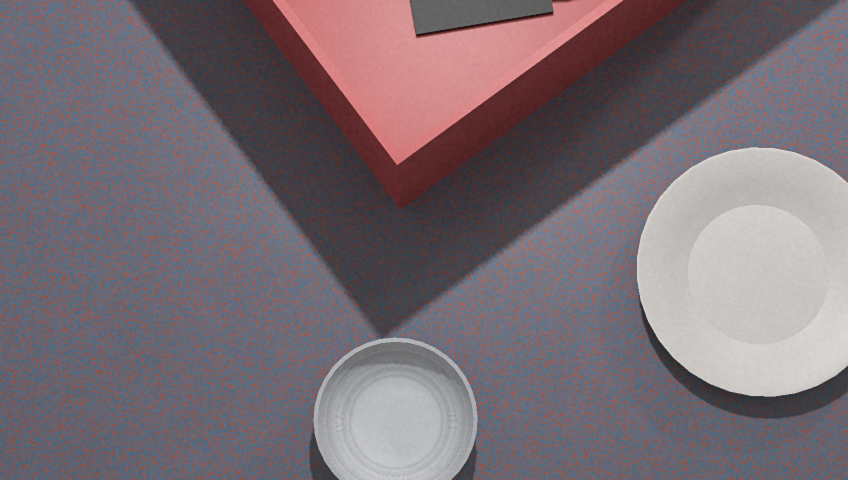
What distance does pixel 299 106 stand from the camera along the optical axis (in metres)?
1.453

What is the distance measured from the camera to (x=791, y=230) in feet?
4.702

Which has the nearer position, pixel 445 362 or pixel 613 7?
pixel 613 7

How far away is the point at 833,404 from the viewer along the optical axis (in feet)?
4.650

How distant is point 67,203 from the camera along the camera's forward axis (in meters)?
1.442

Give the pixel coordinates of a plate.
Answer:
(750, 271)

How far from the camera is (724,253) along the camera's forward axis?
1.431m

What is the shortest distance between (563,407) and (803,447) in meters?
0.176

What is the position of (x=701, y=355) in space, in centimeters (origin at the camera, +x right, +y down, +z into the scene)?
(20.1, 8.4, 140.7)

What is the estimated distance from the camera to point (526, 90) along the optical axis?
1.348 meters

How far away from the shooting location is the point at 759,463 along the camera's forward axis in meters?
1.411

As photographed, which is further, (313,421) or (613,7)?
(313,421)

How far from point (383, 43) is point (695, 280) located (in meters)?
0.291

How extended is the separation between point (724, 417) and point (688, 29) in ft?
0.956

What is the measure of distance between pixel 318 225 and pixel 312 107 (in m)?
0.089

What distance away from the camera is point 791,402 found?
141.7cm

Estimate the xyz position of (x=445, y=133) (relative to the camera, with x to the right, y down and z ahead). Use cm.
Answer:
(1.4, -7.1, 128.8)
